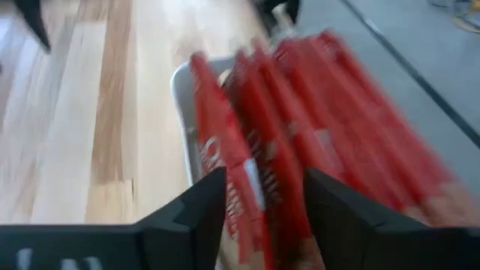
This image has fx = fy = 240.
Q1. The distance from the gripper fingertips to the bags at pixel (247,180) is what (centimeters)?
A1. 1

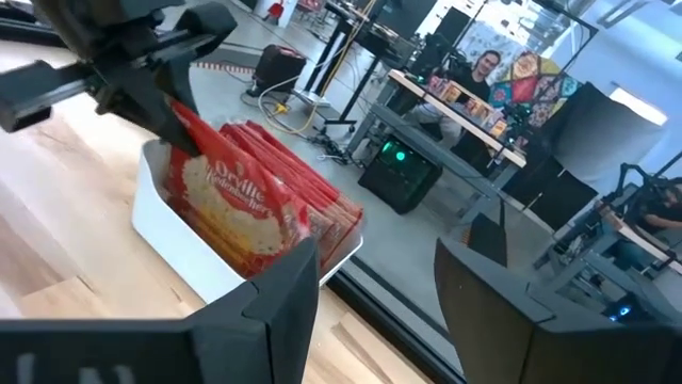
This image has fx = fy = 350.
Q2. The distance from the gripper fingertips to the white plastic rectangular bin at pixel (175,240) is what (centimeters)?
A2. 25

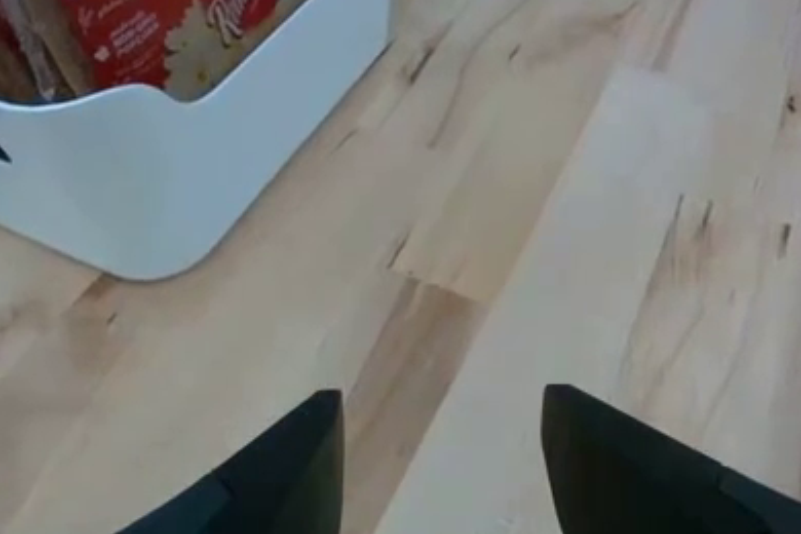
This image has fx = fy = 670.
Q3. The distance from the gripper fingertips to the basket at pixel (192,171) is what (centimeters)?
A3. 13

